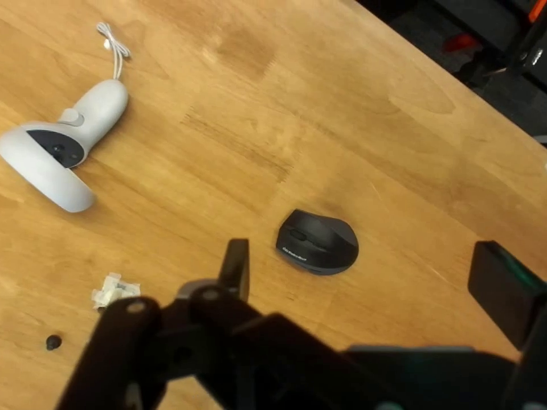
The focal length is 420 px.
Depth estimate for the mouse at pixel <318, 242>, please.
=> 18.8in
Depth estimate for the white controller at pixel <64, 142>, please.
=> 15.9in
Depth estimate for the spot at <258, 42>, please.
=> 18.4in
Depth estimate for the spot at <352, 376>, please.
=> 3.0in
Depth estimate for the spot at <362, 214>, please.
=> 20.3in
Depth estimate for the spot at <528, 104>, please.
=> 54.9in
